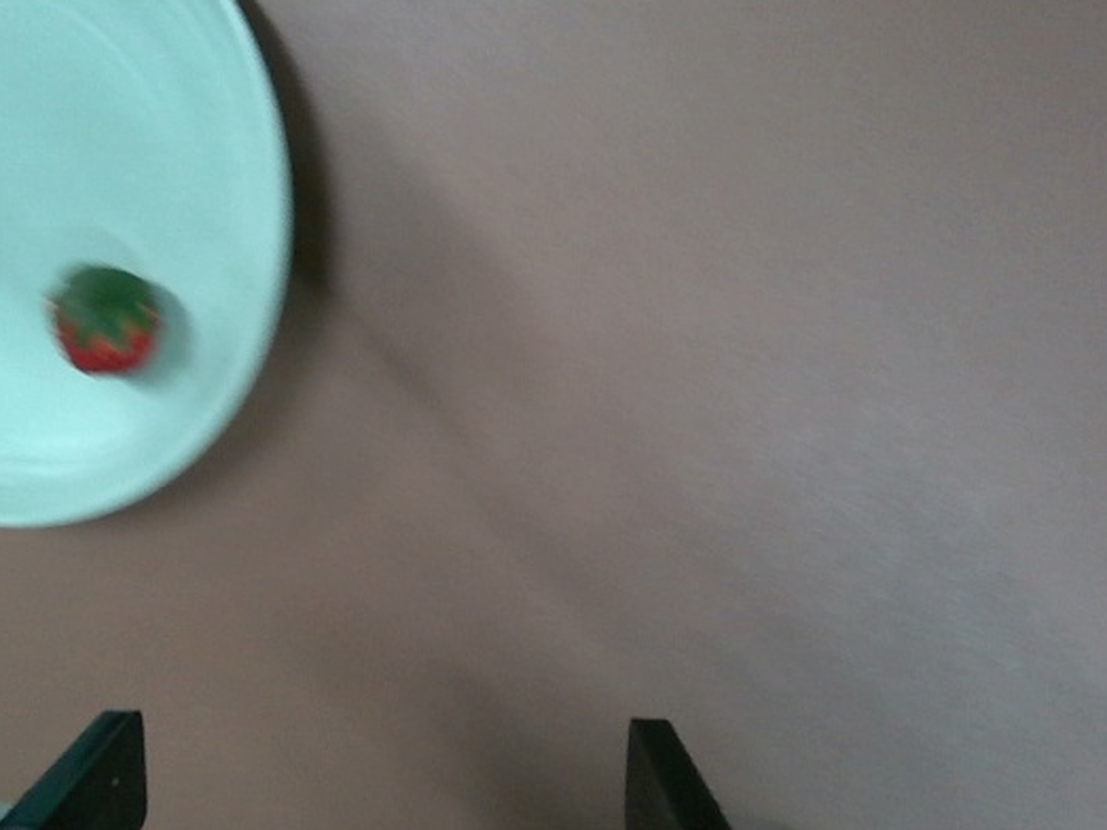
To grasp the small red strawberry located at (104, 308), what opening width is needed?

29 mm wide.

